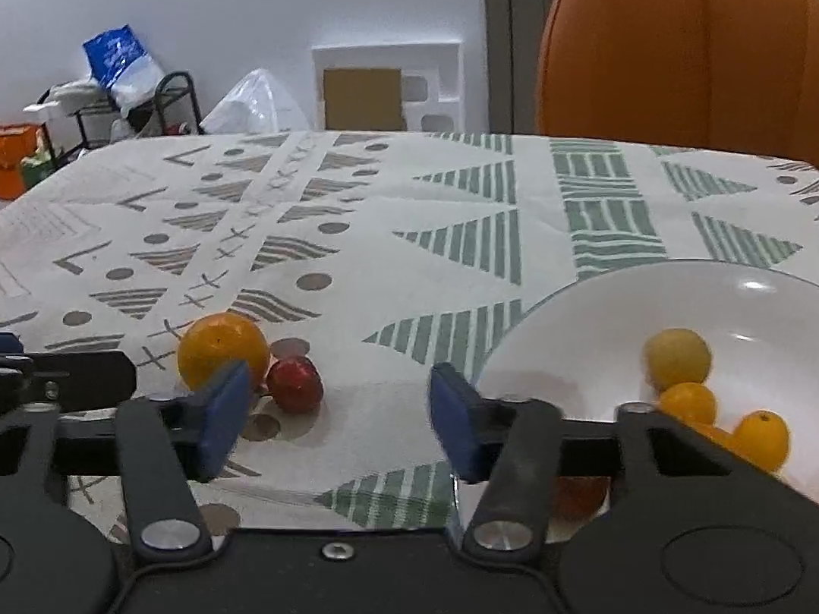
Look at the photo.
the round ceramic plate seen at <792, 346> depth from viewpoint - 18 cm
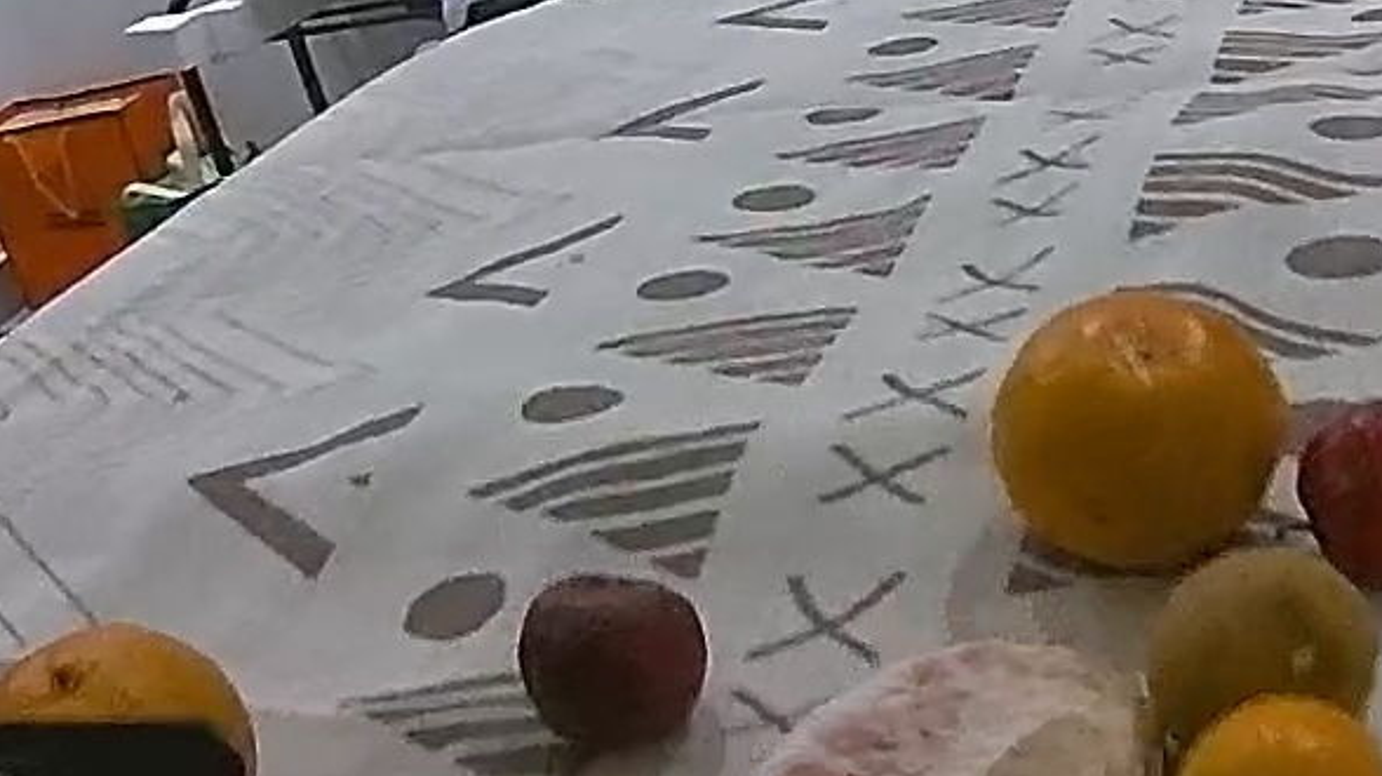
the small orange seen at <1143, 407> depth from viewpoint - 23 cm
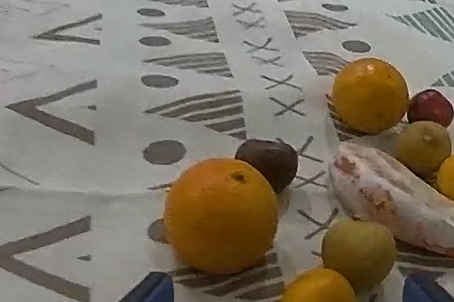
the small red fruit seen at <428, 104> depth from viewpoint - 30 cm
